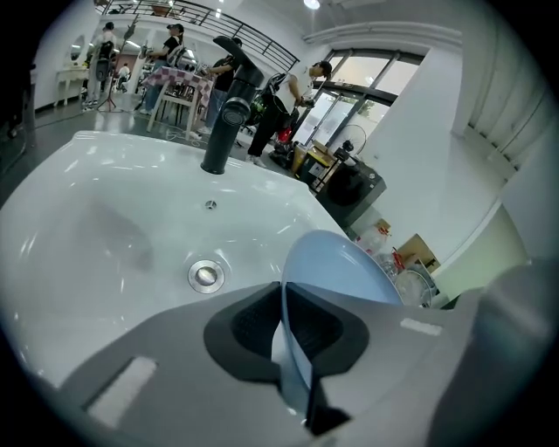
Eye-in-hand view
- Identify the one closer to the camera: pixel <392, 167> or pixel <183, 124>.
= pixel <183, 124>
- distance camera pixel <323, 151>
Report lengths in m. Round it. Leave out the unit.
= 2.4
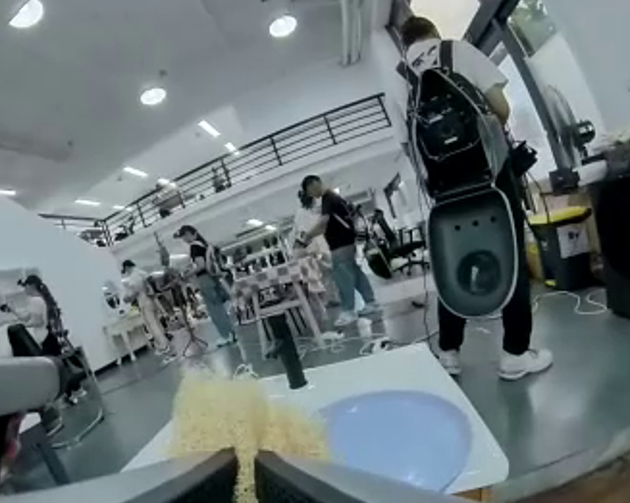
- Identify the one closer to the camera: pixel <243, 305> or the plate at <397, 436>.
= plate at <397, 436>
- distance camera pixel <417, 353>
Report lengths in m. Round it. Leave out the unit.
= 0.6
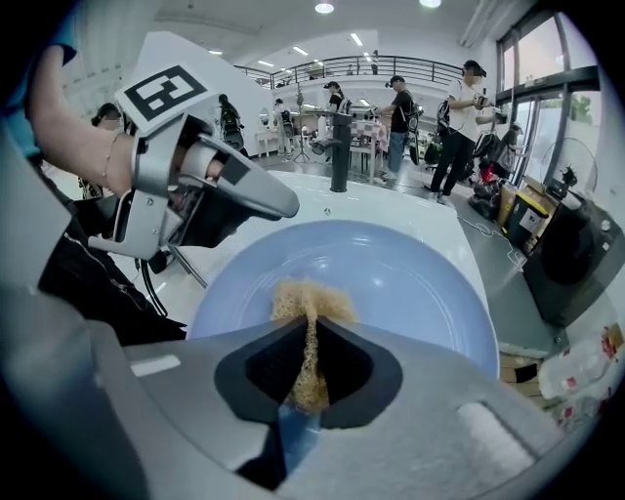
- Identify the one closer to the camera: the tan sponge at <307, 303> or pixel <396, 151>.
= tan sponge at <307, 303>
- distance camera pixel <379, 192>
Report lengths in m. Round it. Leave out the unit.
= 0.3
